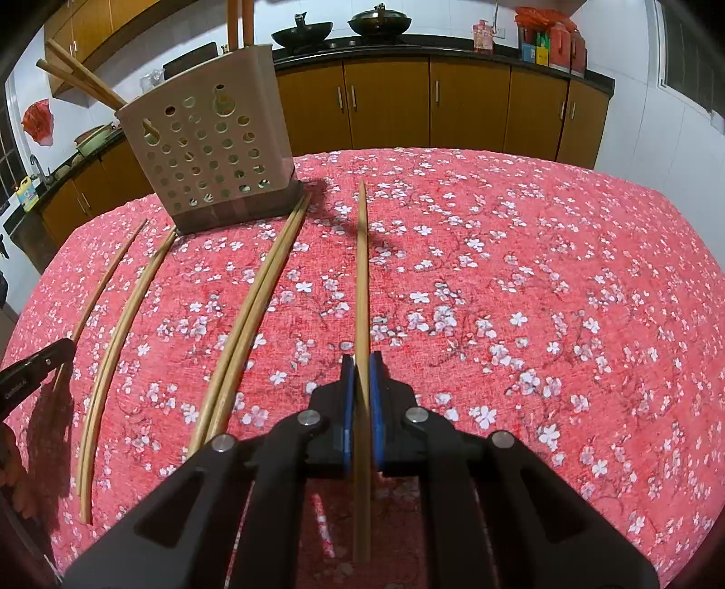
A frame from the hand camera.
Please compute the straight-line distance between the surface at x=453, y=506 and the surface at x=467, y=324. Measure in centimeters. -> 10.7
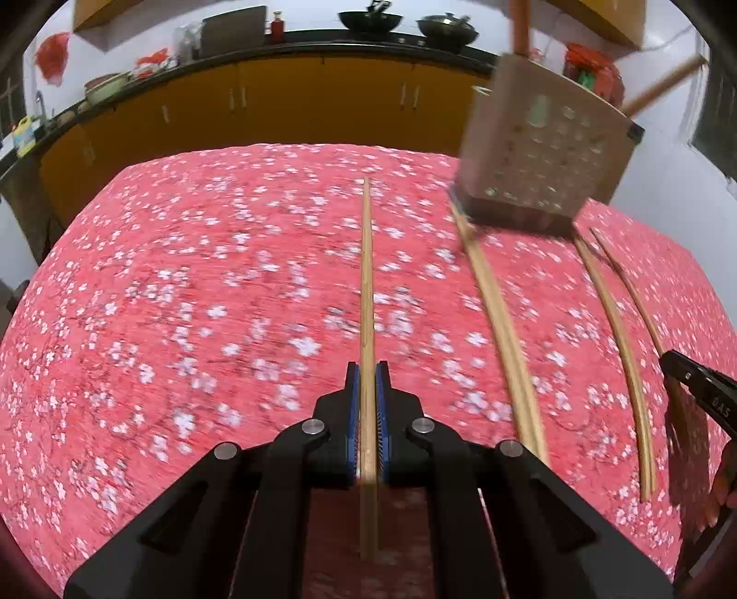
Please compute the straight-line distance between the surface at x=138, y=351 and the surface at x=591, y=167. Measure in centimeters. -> 35.7
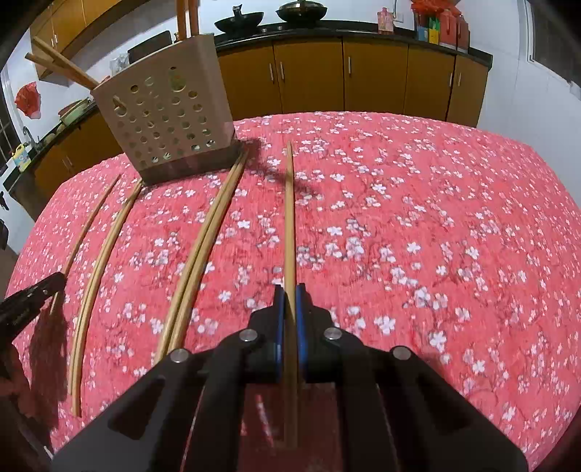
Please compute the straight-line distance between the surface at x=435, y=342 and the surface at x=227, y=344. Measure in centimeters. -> 11.4
